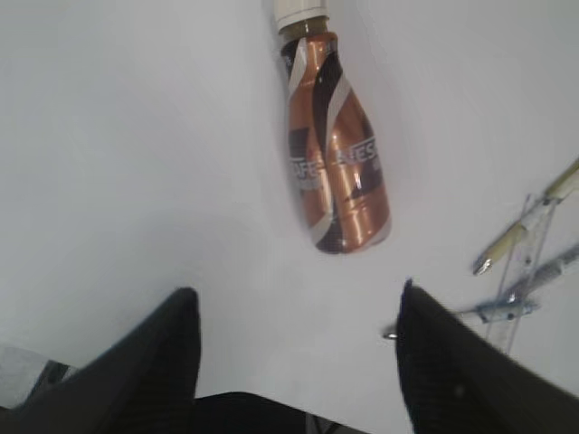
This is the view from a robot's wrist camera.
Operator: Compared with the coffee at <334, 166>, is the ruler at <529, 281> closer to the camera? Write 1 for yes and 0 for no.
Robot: 0
